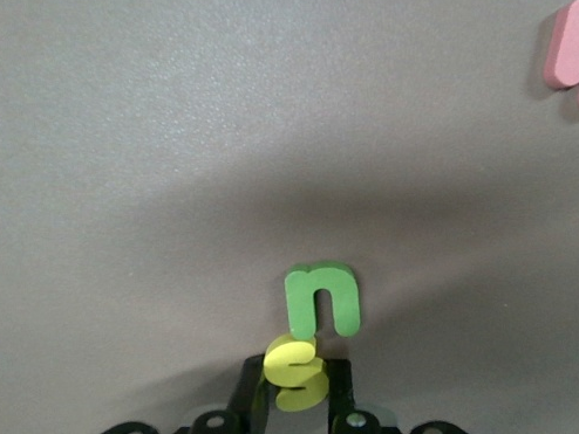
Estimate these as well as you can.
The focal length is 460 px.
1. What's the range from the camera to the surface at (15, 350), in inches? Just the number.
6.3
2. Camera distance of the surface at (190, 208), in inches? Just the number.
5.9
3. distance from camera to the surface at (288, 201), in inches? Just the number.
5.8
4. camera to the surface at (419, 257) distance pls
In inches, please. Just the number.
5.9
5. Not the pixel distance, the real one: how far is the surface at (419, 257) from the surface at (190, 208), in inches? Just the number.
3.0
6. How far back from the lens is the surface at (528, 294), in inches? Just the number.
5.9
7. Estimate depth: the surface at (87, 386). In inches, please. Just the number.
6.3
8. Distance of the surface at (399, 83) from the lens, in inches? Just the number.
5.5
